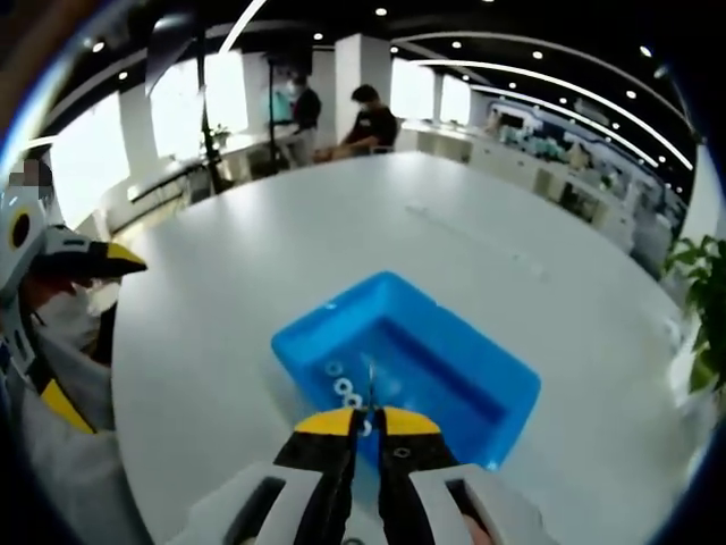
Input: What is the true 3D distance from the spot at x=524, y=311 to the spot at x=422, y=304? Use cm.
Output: roughly 16.4 cm
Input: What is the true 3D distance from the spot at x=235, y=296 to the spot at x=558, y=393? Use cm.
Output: roughly 38.4 cm
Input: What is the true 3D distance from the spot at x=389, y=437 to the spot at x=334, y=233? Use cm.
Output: roughly 33.7 cm
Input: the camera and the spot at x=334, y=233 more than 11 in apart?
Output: yes
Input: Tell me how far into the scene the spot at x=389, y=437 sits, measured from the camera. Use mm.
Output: roughly 73 mm
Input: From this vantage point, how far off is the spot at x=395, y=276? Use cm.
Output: roughly 21.0 cm
